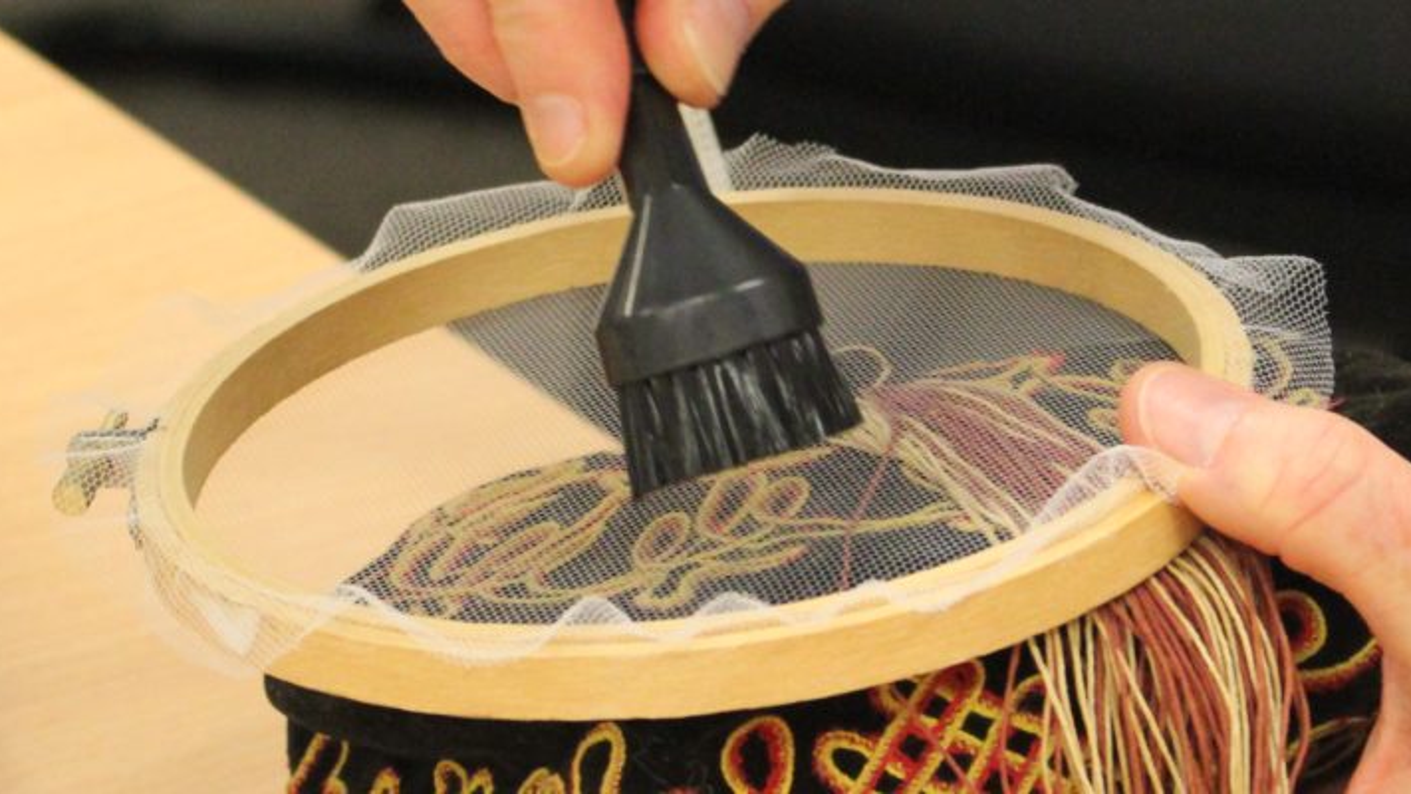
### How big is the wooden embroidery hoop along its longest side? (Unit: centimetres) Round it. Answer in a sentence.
Physically, the wooden embroidery hoop is about 18 centimeters in length.

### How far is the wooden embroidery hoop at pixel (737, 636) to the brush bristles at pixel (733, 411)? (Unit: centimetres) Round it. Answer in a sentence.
The distance from the wooden embroidery hoop at pixel (737, 636) to the brush bristles at pixel (733, 411) is 9 centimeters.

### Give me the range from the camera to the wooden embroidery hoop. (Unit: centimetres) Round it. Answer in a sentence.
The estimated depth of the wooden embroidery hoop from the camera is 64 centimeters.

